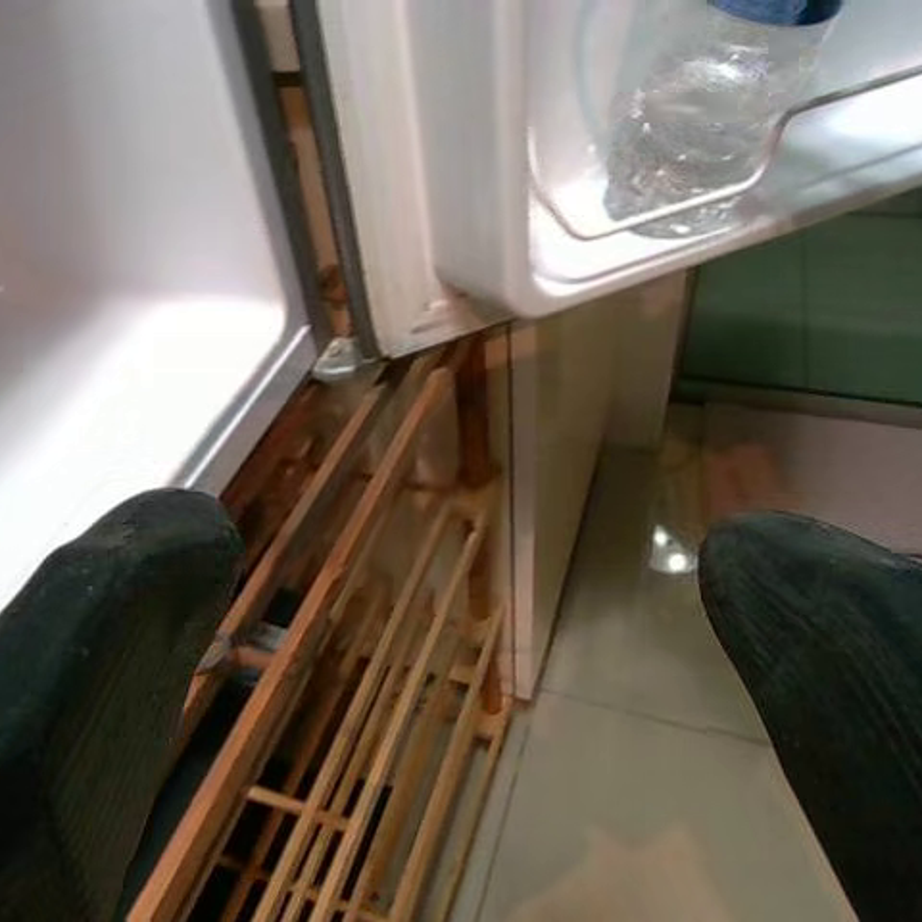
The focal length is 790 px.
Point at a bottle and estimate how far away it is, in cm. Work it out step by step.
Location: (734, 62)
Opposite edges: (653, 65), (769, 134)
Size in pixels = √((769 − 653)² + (134 − 65)²) = 135 px
Real size ≈ 6.2 cm
Distance from the camera = focal length × real size ÷ size in pixels = 790 × 6.2 ÷ 135 = 36.3 cm
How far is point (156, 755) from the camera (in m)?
0.08
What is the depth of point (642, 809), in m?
0.87
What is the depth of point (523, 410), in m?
0.59
